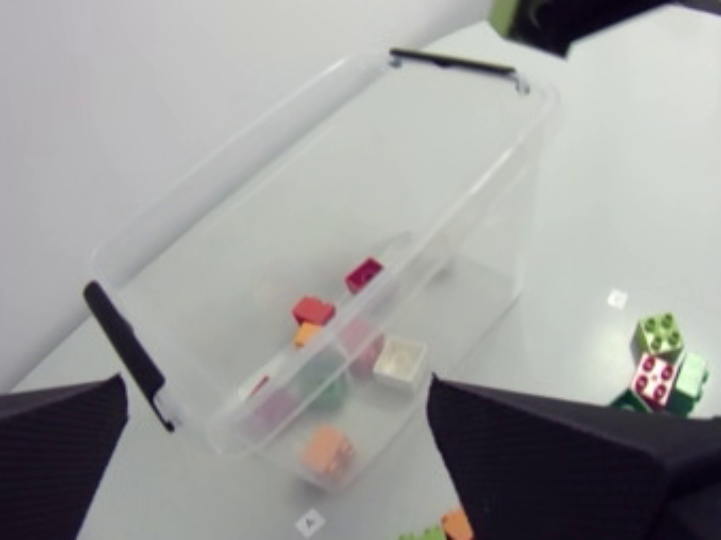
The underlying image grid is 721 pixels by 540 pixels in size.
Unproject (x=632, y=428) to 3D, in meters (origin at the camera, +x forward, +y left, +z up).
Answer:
(0.057, -0.038, -0.021)

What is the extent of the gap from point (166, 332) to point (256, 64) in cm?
39.5

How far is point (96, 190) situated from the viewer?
1.557 feet

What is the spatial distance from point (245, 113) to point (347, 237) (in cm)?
27.1

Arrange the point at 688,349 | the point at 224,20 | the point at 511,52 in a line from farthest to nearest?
the point at 511,52, the point at 224,20, the point at 688,349

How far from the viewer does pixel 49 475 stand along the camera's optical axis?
2.39 inches

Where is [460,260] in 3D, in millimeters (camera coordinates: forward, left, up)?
(264, -56, 5)

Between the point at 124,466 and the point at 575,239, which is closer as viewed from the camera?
the point at 124,466

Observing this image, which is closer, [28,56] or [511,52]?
[28,56]

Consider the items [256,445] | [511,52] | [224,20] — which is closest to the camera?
[256,445]

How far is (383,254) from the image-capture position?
0.458 metres

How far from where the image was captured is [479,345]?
1.218ft

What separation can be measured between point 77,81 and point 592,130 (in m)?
0.575

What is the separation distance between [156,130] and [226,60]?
0.411 feet

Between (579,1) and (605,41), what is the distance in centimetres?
65.4

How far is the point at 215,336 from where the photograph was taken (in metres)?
0.356

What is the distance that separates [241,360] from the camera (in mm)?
382

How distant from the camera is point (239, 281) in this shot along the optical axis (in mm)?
356

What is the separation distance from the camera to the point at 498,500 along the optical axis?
78 millimetres

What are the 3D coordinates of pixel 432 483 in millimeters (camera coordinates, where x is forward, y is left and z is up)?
(307, -54, -145)

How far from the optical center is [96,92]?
43.2cm

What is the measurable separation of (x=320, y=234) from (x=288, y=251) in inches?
1.28

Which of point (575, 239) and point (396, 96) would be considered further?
point (575, 239)
